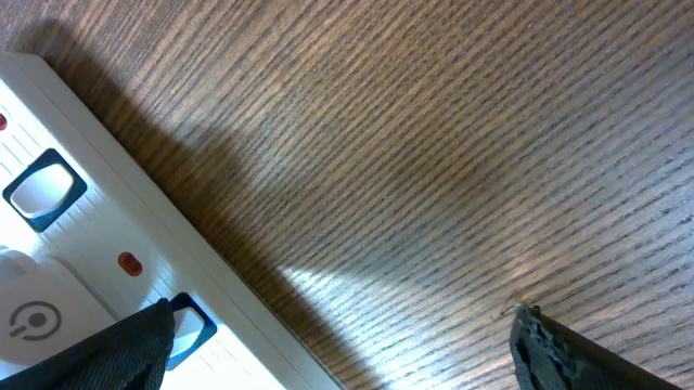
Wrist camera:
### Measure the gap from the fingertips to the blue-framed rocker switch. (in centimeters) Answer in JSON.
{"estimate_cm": 8.9}

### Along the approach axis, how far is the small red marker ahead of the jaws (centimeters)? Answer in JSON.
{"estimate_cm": 0.8}

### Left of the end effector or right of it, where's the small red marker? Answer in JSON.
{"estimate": "left"}

